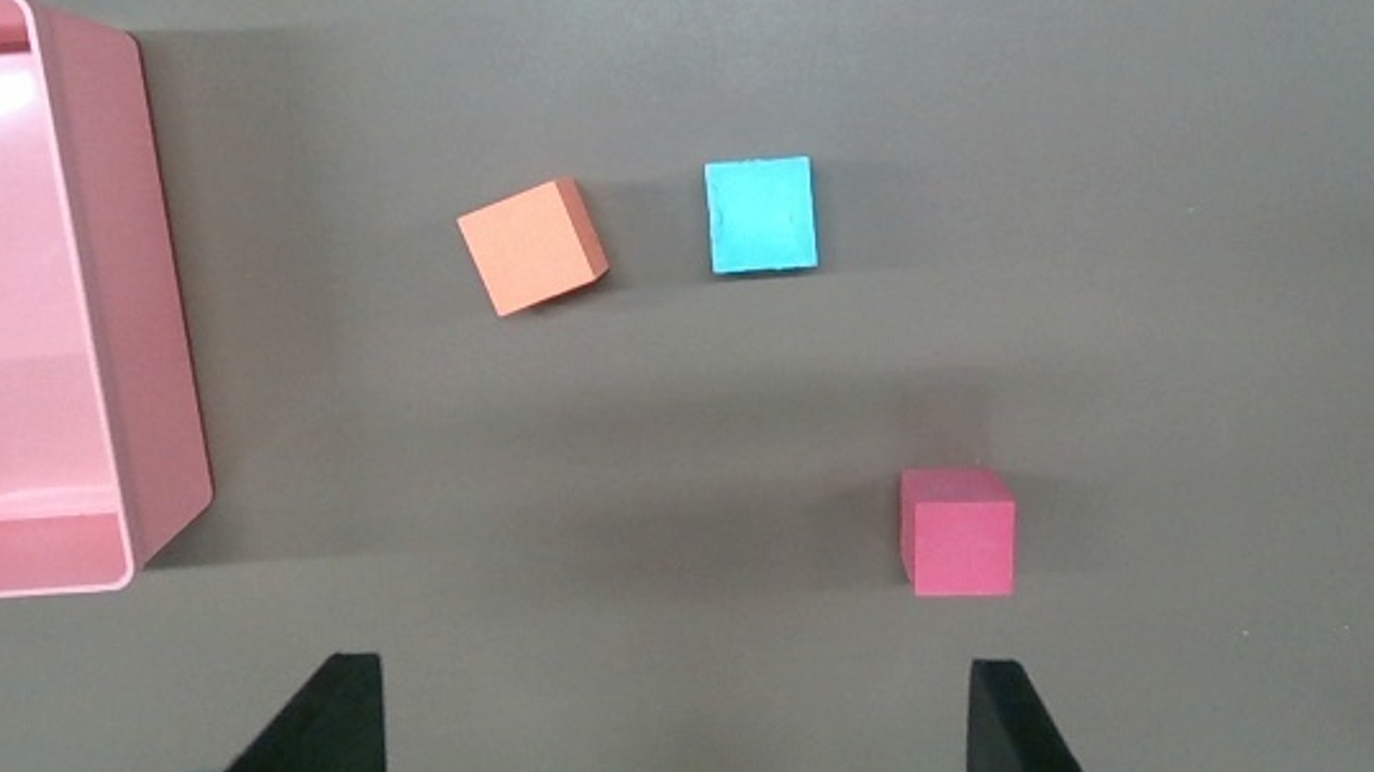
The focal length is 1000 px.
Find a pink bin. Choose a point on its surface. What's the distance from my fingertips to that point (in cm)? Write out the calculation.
Where the fingertips would meet: at (681, 681), depth: about 16.4 cm
Pink bin: at (60, 447), depth: about 63.4 cm
Ahead = object depth - fingertip depth = 63.4 - 16.4 = 47.0 cm
Right of the fingertips: about -43.0 cm
Down from the fingertips: about 2.9 cm
Distance = sqrt(ahead^2 + right^2 + down^2) = sqrt(47.0^2 + (-43.0)^2 + 2.9^2) = 63.8 cm
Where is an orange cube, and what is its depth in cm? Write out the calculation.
Location: (534, 242)
Edge pixels: (513, 195), (553, 295)
Apparent size = sqrt((553 - 513)^2 + (295 - 195)^2) = 108 px
Physical size: about 6.0 cm
Distance from the camera = focal length * physical size / apparent size = 1000 * 6.0 / 108 = 55.6 cm
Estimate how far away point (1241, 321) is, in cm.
62.2
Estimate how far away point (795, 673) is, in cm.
66.3
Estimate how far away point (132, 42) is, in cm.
58.7
